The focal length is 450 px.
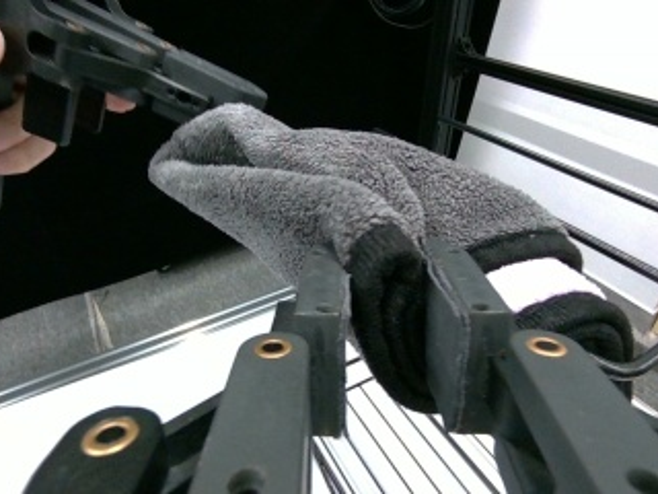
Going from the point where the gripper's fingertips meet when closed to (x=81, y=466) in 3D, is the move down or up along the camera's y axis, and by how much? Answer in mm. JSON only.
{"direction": "down", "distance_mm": 18}

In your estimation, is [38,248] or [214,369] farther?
[38,248]

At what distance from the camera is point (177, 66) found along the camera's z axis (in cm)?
17.1

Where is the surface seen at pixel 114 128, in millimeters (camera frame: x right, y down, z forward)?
(-537, -296, 1131)

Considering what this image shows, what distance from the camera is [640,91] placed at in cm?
113.0

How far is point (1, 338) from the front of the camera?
1.332m

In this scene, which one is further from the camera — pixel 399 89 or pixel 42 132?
pixel 399 89

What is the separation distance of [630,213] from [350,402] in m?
1.215

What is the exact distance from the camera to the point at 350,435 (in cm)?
39.2

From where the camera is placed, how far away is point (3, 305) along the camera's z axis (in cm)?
122.9

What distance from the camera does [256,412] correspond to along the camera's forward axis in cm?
5.5

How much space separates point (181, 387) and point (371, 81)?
1196 mm

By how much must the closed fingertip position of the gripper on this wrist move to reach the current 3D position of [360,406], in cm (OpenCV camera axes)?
(1.8, 14.2, 30.4)

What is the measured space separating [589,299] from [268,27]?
122.9 centimetres

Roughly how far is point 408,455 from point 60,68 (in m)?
0.360

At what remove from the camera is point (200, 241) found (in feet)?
4.716

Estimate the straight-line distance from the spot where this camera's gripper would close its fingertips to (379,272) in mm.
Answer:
23

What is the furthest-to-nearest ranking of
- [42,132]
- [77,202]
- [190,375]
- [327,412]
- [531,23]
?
[531,23] > [77,202] > [190,375] > [42,132] > [327,412]

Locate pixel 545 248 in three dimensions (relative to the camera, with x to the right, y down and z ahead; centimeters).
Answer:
(4.9, 0.0, 9.9)

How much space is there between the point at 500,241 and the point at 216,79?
0.412 ft

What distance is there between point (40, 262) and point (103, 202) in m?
0.235

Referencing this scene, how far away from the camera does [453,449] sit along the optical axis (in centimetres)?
37.8

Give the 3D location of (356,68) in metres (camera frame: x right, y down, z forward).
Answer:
(0.085, -0.539, 1.350)

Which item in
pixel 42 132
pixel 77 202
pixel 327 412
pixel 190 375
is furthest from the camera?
pixel 77 202

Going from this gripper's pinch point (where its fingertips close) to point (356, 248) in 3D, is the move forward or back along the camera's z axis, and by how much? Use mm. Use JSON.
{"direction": "back", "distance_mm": 21}

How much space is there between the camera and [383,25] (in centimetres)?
131.2

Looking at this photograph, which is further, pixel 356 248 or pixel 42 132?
pixel 42 132
